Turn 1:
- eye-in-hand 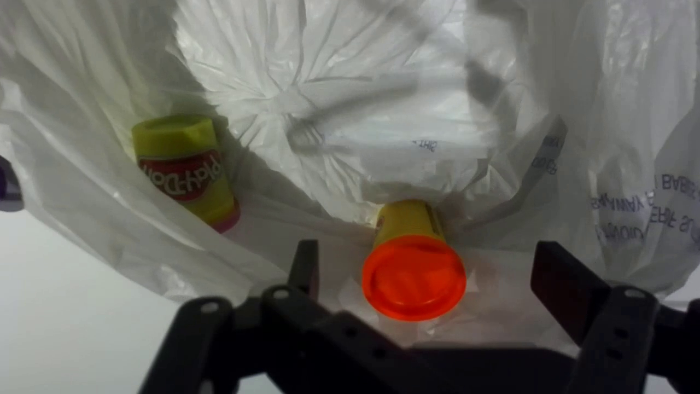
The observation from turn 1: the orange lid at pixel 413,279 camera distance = 19.9 cm.
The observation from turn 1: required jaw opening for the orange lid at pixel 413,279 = 5.1 cm.
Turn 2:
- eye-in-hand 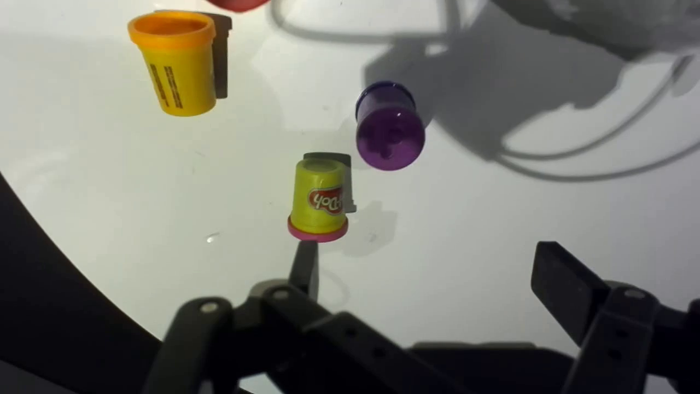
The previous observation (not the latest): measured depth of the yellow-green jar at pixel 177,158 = 18.9 cm.
